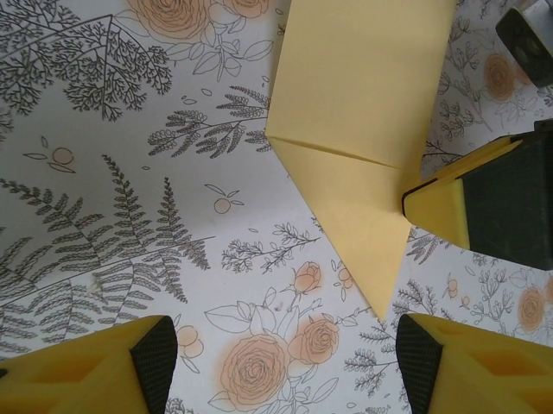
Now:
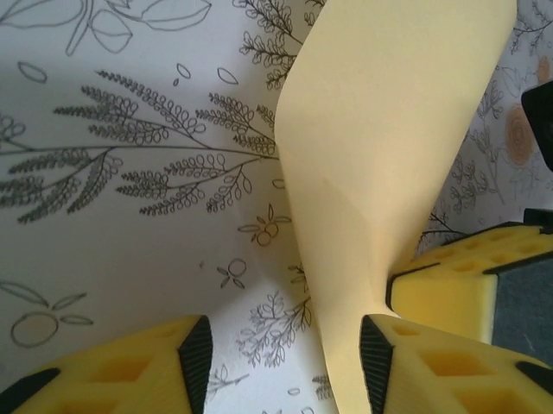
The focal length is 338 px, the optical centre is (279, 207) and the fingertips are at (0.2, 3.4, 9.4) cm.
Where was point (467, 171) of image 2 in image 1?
[452, 110]
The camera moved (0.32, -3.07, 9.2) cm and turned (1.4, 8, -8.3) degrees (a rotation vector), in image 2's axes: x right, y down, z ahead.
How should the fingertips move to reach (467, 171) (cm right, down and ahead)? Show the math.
Same point in image 1: (452, 110)
Lens distortion: small
Without the rotation = (452, 110) rotated by (-1.4, -8, 8.3) degrees = (406, 145)
Shift in x = 406 − 467 = -61 px
Pixels from centre = 406 − 279 = 127 px
Depth = (focal length × move right − pixels from centre × move ahead) / shift = (338 × 0.32 − 127 × 9.2) / (-61) = (108.16 − 1168.4) / (-61) = -1060.24 / (-61) = 17.4 cm
Right of the camera = (x − centre x) × depth / focal length = (467 − 279) × 17.4 / 338 = 9.7 cm
Down from the camera = (y − centre y) × depth / focal length = (171 − 207) × 17.4 / 338 = -1.9 cm
From the fingertips = (right, down, depth) − fingertips = (9.7, -1.9, 17.4) − (0.2, 3.4, 9.4) = (9.5, -5.3, 8.0) cm
Between the fingers? no
